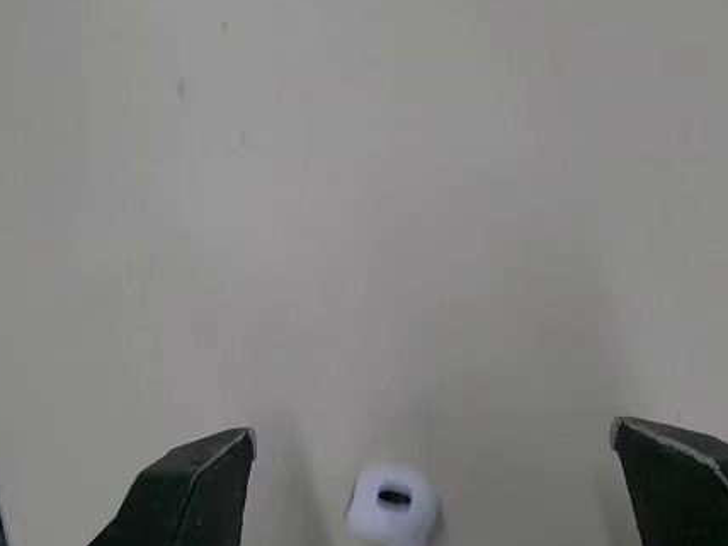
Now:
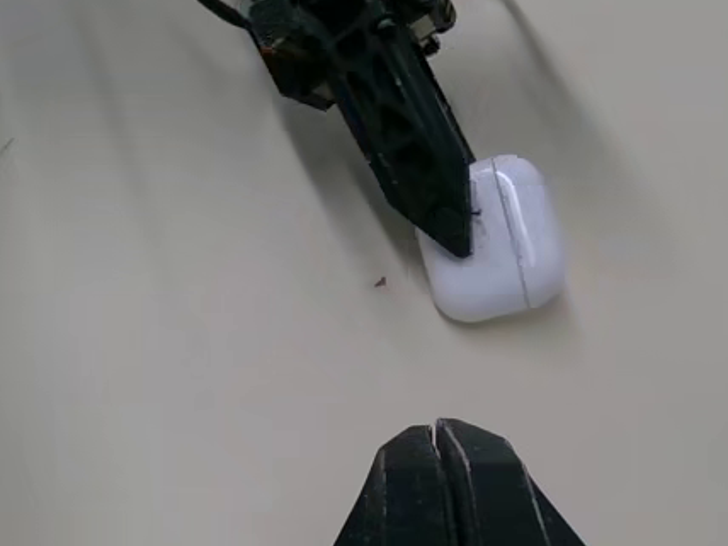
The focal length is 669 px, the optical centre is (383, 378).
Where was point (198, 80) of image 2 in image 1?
out of view
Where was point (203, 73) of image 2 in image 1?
out of view
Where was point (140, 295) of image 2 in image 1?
out of view
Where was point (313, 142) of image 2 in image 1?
out of view
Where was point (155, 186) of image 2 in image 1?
out of view
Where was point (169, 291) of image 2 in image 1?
out of view
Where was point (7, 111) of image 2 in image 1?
out of view
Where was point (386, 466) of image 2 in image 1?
on the gripper
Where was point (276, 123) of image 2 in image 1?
out of view
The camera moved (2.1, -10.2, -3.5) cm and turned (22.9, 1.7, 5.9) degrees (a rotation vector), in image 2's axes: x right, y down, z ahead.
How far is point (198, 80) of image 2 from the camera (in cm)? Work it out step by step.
In image 1: out of view, so can't triangulate
Depth by eye ≈ 26.6 cm
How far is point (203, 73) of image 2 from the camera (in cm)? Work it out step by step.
In image 1: out of view, so can't triangulate
Depth by eye ≈ 26.8 cm
